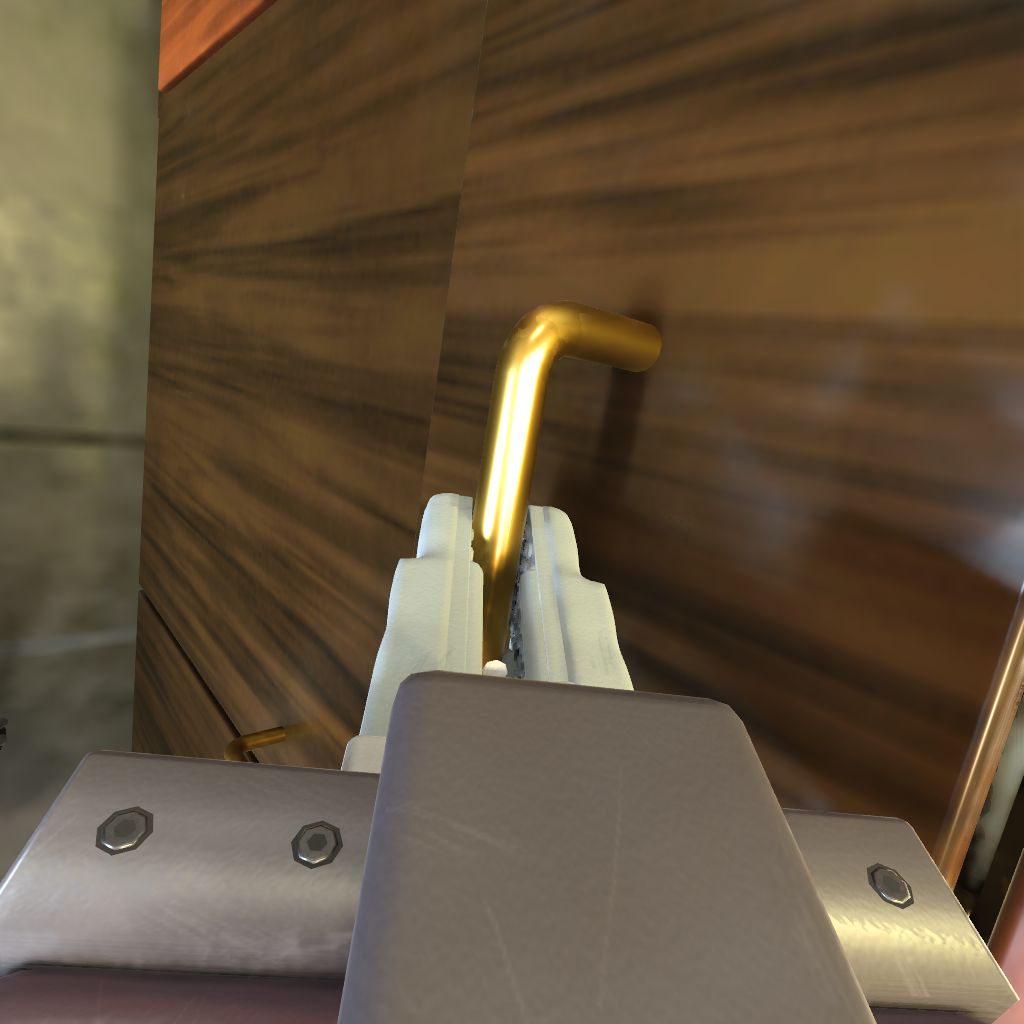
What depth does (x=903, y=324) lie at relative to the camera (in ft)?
0.38

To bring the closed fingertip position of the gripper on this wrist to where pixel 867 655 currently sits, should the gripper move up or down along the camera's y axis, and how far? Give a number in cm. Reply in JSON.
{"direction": "down", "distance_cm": 1.8}

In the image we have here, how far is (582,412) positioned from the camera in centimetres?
17.3

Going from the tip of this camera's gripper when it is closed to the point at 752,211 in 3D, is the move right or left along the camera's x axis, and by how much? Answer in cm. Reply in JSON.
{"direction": "right", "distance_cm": 5.7}

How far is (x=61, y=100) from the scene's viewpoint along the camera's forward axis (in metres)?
0.76

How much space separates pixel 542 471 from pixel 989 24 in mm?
127

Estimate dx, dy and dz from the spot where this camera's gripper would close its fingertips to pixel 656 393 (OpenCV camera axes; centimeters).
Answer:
(4.0, -3.8, -0.3)

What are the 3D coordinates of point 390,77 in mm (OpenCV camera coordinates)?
(-69, -246, 359)

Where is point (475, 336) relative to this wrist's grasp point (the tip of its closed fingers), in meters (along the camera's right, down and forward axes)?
(-0.007, -0.066, 0.049)

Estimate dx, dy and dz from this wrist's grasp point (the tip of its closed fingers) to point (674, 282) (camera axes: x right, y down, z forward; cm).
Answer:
(4.4, -6.4, -0.7)

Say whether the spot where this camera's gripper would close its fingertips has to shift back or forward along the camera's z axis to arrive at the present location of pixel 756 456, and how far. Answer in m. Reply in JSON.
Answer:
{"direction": "back", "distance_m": 0.021}

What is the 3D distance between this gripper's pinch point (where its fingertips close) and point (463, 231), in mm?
116

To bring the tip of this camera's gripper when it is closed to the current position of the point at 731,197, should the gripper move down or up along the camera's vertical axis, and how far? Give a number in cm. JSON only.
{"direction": "up", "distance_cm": 7.8}

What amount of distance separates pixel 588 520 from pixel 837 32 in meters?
0.12

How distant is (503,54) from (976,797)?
22.5 centimetres

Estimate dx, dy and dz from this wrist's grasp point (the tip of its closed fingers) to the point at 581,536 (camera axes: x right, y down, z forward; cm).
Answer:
(2.4, -0.2, 1.6)

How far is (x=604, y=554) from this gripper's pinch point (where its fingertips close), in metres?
0.03

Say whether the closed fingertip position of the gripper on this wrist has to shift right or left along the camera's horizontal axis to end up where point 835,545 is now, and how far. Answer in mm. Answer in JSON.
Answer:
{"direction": "right", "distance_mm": 69}

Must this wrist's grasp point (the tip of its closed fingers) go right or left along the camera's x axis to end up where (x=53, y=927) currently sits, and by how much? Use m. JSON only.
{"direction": "left", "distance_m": 0.033}

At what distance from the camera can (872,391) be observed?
0.391ft
